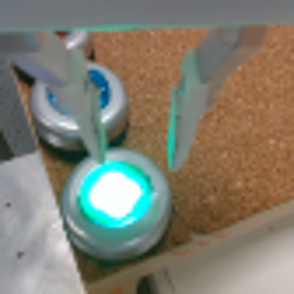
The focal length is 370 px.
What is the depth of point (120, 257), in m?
0.213
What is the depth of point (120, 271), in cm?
23.0
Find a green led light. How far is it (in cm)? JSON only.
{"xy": [113, 194], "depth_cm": 21.4}
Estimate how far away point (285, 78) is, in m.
0.320
